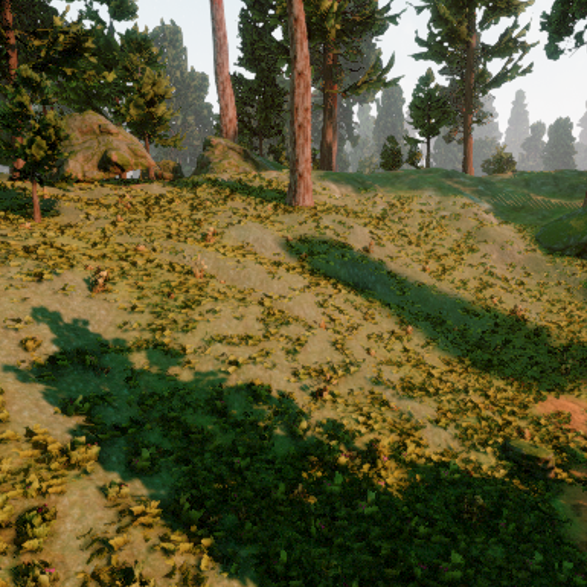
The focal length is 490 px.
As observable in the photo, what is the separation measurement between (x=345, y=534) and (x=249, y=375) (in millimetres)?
5884

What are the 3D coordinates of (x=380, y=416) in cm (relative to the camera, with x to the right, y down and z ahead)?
(277, 392, 1503)

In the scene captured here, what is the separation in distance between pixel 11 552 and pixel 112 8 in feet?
162

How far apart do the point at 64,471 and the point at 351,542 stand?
5.93 metres

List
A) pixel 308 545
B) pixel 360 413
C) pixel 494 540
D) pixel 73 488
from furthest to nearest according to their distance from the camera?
pixel 360 413
pixel 494 540
pixel 308 545
pixel 73 488

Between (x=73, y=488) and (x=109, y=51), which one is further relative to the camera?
(x=109, y=51)

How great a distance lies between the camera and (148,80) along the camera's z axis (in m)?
38.8

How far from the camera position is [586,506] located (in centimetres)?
1288

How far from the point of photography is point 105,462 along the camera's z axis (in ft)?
33.7

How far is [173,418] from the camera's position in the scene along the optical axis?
1280cm

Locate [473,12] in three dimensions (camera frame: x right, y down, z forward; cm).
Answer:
(1930, -2965, 5255)

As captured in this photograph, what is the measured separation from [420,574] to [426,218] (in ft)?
92.7

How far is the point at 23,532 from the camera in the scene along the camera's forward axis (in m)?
7.92

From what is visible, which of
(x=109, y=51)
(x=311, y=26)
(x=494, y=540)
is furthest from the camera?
(x=311, y=26)

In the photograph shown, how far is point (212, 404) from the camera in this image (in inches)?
539

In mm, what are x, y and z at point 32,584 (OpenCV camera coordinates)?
(-3785, 4272, 7128)

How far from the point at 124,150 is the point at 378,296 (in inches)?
713

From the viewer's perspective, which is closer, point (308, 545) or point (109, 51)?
point (308, 545)

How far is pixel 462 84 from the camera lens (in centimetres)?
5408

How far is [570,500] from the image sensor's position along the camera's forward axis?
13103 mm

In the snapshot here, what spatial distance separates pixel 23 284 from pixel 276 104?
49.6 metres

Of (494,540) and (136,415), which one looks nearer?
(494,540)

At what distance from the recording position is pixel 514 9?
2103 inches
